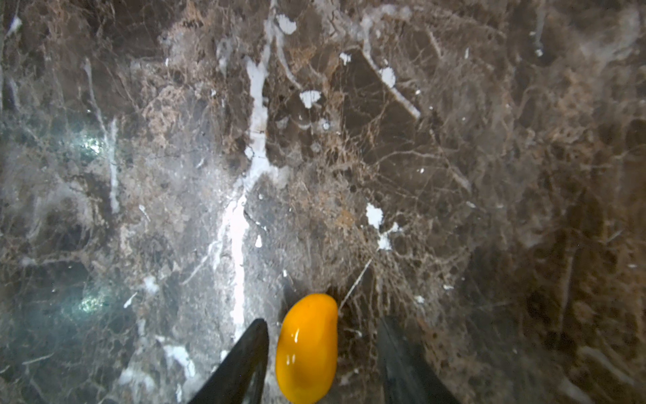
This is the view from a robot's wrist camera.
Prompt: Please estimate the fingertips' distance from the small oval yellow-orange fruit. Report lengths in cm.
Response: 1

